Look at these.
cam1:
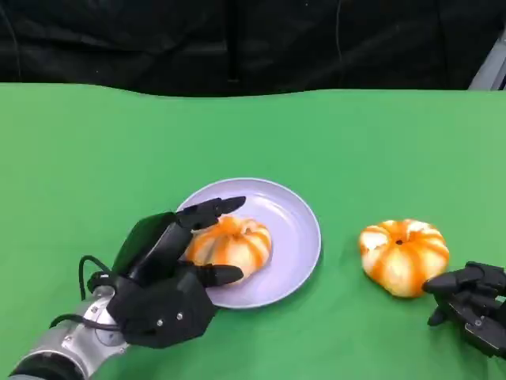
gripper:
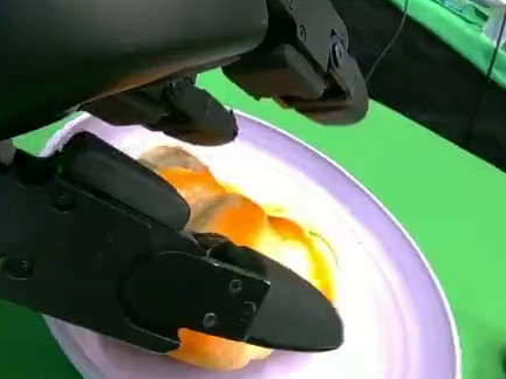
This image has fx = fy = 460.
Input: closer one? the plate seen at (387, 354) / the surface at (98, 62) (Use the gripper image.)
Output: surface at (98, 62)
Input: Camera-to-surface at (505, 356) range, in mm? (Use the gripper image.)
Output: 258
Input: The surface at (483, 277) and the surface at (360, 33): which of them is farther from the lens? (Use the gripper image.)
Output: surface at (360, 33)
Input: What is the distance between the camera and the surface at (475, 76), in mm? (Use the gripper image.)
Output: 784
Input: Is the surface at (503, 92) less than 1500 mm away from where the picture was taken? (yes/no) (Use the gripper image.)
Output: Yes
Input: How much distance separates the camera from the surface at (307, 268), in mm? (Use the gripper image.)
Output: 167
